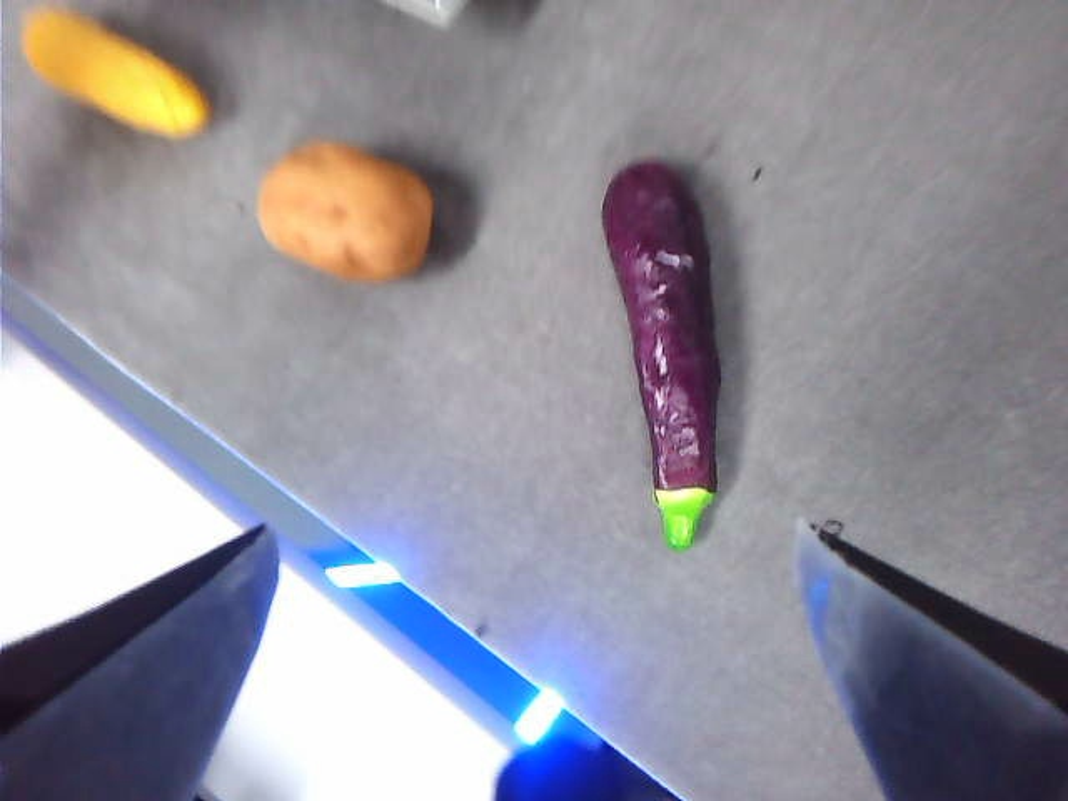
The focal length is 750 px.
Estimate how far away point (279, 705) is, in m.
0.39
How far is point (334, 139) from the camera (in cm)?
40.6
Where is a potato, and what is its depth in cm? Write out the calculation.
Pixel: (342, 209)
Endpoints: (264, 180), (428, 243)
Span in pixels = sqrt((428 - 264)**2 + (243 - 180)**2) = 176 px
Actual span ~ 8.4 cm
Depth = focal length * actual span / span in pixels = 750 * 8.4 / 176 = 35.8 cm
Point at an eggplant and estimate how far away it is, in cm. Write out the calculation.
Pixel: (654, 232)
Endpoints: (642, 162), (707, 506)
Span in pixels = sqrt((707 - 642)**2 + (506 - 162)**2) = 350 px
Actual span ~ 15.0 cm
Depth = focal length * actual span / span in pixels = 750 * 15.0 / 350 = 32.1 cm
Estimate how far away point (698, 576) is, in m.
0.33
